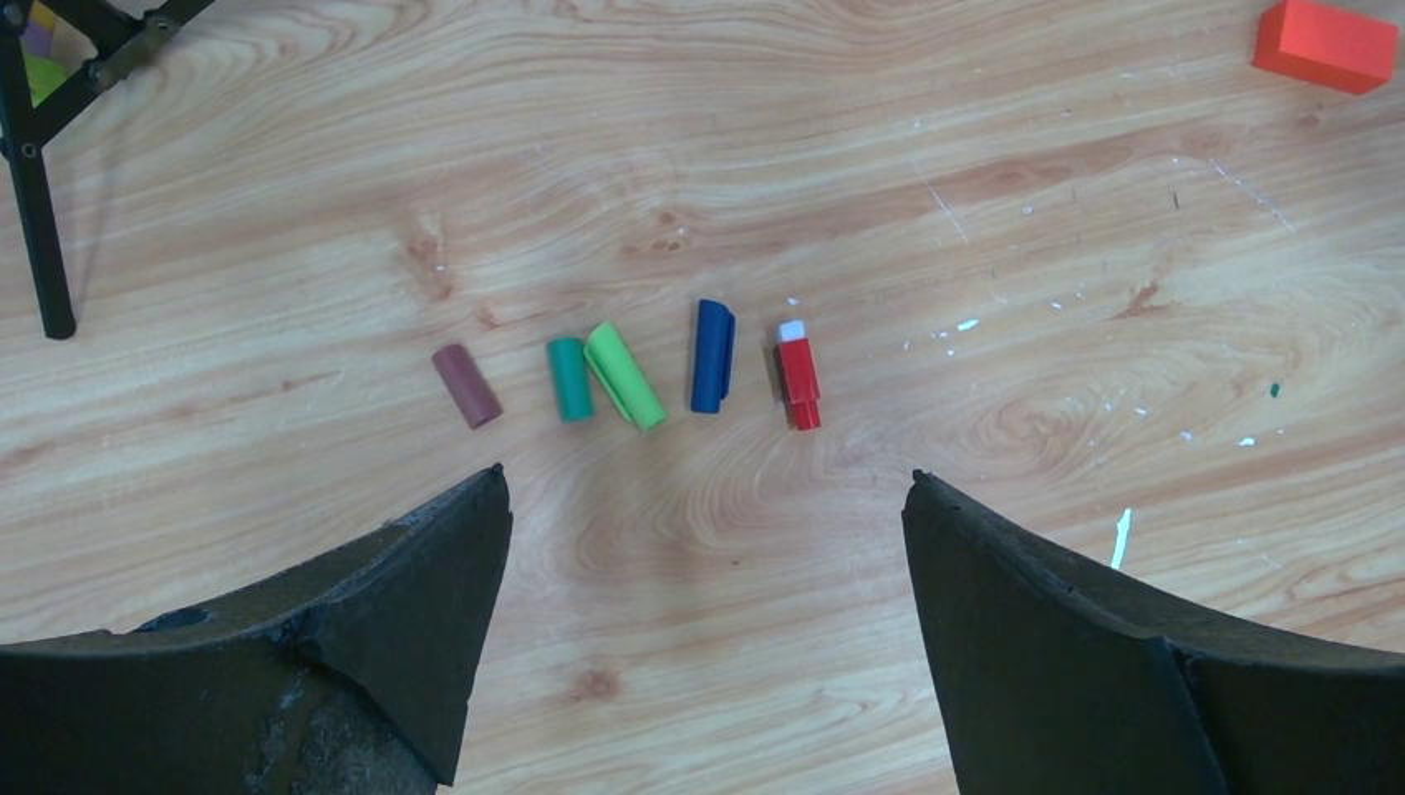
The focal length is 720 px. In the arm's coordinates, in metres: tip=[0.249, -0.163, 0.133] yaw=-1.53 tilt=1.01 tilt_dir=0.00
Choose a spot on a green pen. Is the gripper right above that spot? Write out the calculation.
Green pen: pixel (617, 371)
Going straight down, the gripper lands at: (689, 489)
Error right in the picture ≈ -0.027 m
Error up in the picture ≈ 0.042 m
Picture right, in the arm's axes = (cos(yaw), sin(yaw)) = (cos(-1.53), sin(-1.53)) = (0.041, -0.999)
Picture up, in the arm's axes = (-sin(yaw), cos(yaw)) = (0.999, 0.041)
Move = error right * picture right + error up * picture up = -0.027 * (0.041, -0.999) + 0.042 * (0.999, 0.041) = (0.041, 0.029) m
Goal = tip + move = (0.249, -0.163) + (0.041, 0.029) = (0.290, -0.134) m
Length of the move = sqrt(0.041^2 + 0.029^2) = 0.050 m
Lined up (within 0.02 m)? 0.050 >= 0.02, so no
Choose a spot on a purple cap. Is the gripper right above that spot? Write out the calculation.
Purple cap: pixel (456, 365)
Going straight down, the gripper lands at: (689, 489)
Error right in the picture ≈ -0.085 m
Error up in the picture ≈ 0.045 m
Picture right, in the arm's axes = (cos(yaw), sin(yaw)) = (cos(-1.53), sin(-1.53)) = (0.041, -0.999)
Picture up, in the arm's axes = (-sin(yaw), cos(yaw)) = (0.999, 0.041)
Move = error right * picture right + error up * picture up = -0.085 * (0.041, -0.999) + 0.045 * (0.999, 0.041) = (0.041, 0.087) m
Goal = tip + move = (0.249, -0.163) + (0.041, 0.087) = (0.290, -0.076) m
Length of the move = sqrt(0.041^2 + 0.087^2) = 0.096 m
Lined up (within 0.02 m)? 0.096 >= 0.02, so no
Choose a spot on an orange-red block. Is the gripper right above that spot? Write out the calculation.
Orange-red block: pixel (1324, 45)
Going straight down, the gripper lands at: (689, 489)
Error right in the picture ≈ 0.257 m
Error up in the picture ≈ 0.182 m
Picture right, in the arm's axes = (cos(yaw), sin(yaw)) = (cos(-1.53), sin(-1.53)) = (0.041, -0.999)
Picture up, in the arm's axes = (-sin(yaw), cos(yaw)) = (0.999, 0.041)
Move = error right * picture right + error up * picture up = 0.257 * (0.041, -0.999) + 0.182 * (0.999, 0.041) = (0.192, -0.249) m
Goal = tip + move = (0.249, -0.163) + (0.192, -0.249) = (0.441, -0.412) m
Length of the move = sqrt(0.192^2 + (-0.249)^2) = 0.314 m
Lined up (within 0.02 m)? 0.314 >= 0.02, so no
